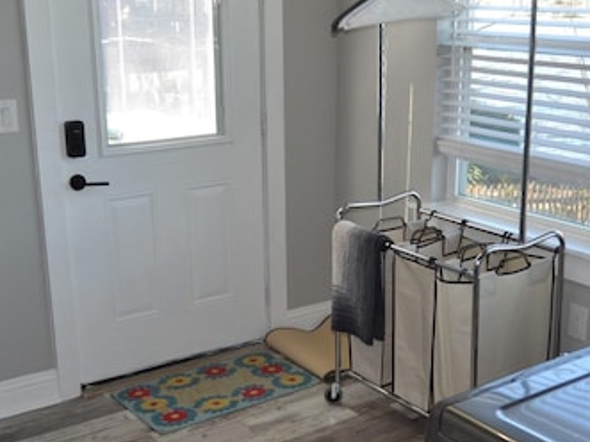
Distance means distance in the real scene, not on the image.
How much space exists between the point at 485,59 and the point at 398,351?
113 cm

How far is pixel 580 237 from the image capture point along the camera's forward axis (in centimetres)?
293

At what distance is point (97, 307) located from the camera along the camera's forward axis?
334cm

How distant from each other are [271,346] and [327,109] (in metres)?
1.08

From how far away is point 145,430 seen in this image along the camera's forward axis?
3.07m

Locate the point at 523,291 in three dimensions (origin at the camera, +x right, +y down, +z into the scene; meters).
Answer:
(0.72, 0.22, 2.67)

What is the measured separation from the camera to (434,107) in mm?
3348

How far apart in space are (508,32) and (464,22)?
0.75ft

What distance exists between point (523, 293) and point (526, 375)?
176cm

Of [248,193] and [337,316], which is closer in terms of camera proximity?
[337,316]

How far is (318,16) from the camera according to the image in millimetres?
3667

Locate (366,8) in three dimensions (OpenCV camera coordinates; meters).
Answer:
(0.23, -0.69, 2.77)

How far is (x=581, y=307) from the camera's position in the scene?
2847 millimetres

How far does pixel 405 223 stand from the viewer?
312 centimetres

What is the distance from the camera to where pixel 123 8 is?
10.5 feet

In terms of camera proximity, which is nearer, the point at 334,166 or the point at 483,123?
the point at 483,123

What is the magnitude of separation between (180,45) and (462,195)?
1263 mm

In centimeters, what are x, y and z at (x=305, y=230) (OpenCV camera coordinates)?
(5, 4, 385)

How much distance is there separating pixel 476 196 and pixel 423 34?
67cm

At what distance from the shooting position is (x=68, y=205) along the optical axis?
319 centimetres
